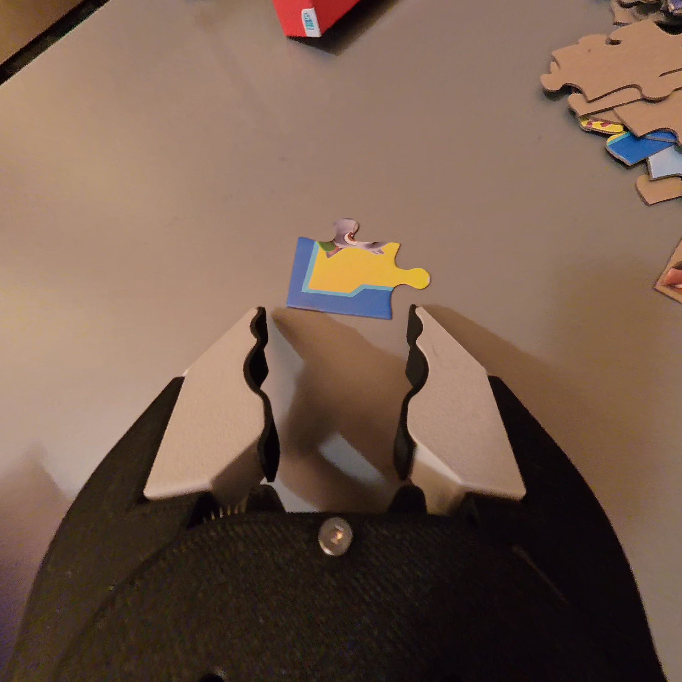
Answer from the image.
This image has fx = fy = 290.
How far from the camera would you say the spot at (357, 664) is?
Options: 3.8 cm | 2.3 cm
3.8 cm
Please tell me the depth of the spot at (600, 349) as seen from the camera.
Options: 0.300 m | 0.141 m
0.141 m
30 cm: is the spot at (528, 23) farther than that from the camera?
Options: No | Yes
No
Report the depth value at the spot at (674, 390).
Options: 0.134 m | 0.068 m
0.134 m
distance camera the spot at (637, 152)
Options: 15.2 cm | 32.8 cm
15.2 cm
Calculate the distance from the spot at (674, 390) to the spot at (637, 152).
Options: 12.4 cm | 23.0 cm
12.4 cm
